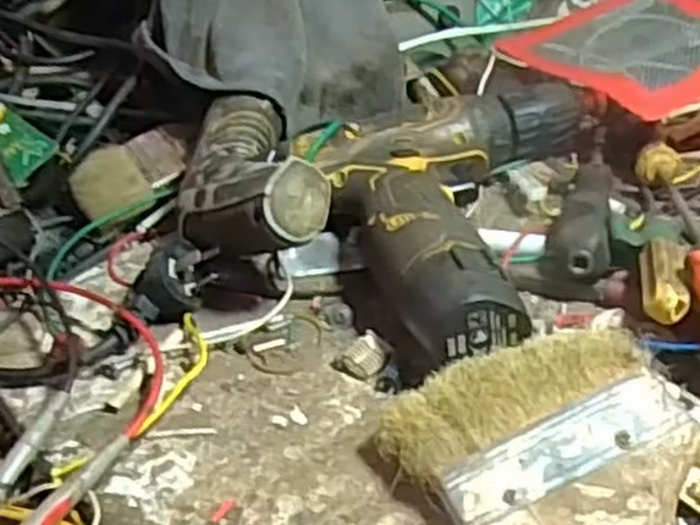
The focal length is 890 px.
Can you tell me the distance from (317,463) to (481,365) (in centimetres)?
7.7

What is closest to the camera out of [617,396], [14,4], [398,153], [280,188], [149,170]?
[617,396]

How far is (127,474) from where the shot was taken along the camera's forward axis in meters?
0.36

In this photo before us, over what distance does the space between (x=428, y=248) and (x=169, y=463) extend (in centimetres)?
14.1

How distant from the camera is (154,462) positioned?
36.5 cm

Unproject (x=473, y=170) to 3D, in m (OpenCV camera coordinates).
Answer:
(0.066, -0.050, 0.479)

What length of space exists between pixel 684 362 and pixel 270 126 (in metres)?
0.26

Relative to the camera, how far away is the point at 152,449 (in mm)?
369

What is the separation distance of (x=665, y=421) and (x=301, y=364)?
0.16m

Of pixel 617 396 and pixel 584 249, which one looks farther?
pixel 584 249

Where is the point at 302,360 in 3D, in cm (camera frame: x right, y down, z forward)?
(-2.2, 4.6, 41.2)

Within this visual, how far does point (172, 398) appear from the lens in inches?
15.24

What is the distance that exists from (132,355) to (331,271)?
4.41 inches

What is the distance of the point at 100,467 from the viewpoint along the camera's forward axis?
0.35 meters

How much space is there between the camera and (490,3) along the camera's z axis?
65.6cm

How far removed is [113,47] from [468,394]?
0.41 meters

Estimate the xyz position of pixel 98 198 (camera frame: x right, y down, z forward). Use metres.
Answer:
(-0.150, -0.038, 0.527)

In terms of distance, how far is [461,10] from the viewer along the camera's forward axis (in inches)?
24.22

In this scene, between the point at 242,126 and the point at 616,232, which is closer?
the point at 616,232

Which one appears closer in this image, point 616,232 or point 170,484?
point 170,484

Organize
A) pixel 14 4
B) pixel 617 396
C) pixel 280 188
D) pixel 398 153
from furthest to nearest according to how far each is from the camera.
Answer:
pixel 14 4 > pixel 398 153 > pixel 280 188 > pixel 617 396

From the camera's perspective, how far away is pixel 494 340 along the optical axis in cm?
36.7

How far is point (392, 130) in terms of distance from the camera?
484mm
